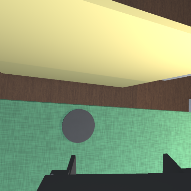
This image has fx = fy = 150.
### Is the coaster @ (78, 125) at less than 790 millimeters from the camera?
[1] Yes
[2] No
[1] Yes

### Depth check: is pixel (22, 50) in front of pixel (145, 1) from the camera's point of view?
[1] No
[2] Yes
[2] Yes

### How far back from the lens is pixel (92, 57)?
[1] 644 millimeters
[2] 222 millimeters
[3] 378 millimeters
[1] 644 millimeters

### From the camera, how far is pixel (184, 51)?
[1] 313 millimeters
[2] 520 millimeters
[2] 520 millimeters

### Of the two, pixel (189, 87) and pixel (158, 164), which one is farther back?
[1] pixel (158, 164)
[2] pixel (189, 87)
[2] pixel (189, 87)

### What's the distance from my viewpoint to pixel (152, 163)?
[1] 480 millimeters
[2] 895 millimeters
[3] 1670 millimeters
[1] 480 millimeters

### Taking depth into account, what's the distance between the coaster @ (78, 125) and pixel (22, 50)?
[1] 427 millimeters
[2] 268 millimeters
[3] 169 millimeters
[1] 427 millimeters

